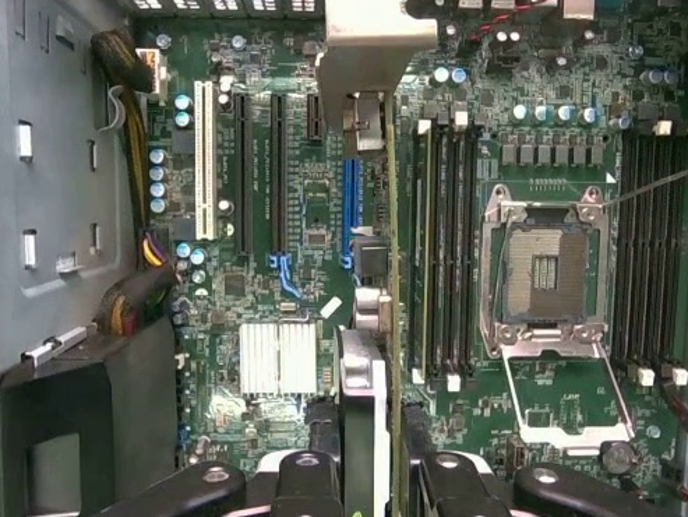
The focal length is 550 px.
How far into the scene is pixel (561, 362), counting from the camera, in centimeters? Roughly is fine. 34 cm.
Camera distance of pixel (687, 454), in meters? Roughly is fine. 0.34 m.
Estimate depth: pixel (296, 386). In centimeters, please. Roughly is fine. 32 cm.
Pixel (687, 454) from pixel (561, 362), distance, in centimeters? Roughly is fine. 10 cm.
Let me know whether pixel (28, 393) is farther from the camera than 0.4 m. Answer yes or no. No.
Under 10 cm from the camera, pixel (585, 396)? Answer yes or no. No.
